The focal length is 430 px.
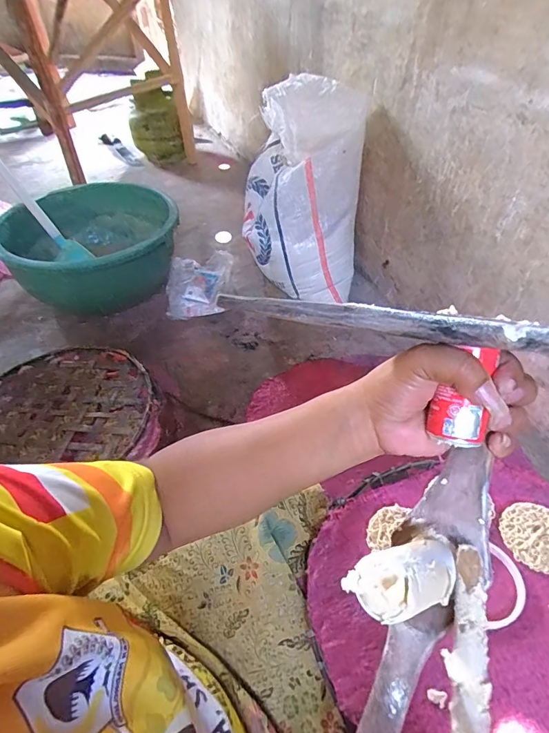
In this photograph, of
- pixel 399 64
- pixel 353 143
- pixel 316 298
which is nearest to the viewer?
pixel 399 64

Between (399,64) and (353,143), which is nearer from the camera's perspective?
(399,64)

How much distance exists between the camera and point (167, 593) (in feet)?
1.51

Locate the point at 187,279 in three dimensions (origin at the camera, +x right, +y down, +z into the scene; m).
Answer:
(-0.235, -0.235, 1.155)

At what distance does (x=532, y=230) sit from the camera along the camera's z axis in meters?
0.70

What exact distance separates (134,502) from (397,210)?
0.93 m

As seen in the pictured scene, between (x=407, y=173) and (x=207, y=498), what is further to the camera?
(x=407, y=173)

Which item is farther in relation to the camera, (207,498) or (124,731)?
(207,498)

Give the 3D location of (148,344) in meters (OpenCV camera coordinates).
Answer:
(-0.302, -0.054, 1.020)

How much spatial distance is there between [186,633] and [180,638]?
1.2cm

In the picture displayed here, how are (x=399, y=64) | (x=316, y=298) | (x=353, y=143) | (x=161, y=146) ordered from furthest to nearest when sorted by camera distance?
(x=161, y=146)
(x=316, y=298)
(x=353, y=143)
(x=399, y=64)

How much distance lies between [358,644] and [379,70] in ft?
3.37

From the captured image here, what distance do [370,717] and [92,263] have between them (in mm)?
909

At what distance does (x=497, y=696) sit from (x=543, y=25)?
81.3 cm

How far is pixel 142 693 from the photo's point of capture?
0.27 m

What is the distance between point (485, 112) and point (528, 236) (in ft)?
0.72

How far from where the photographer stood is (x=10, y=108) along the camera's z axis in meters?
1.91

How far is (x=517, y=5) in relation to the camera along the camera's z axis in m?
0.61

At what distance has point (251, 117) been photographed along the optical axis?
162.9 centimetres

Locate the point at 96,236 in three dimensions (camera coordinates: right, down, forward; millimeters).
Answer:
(-520, -381, 1246)

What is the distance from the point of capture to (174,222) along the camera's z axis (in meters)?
1.04

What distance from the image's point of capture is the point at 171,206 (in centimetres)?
105.6

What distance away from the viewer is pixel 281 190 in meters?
0.99
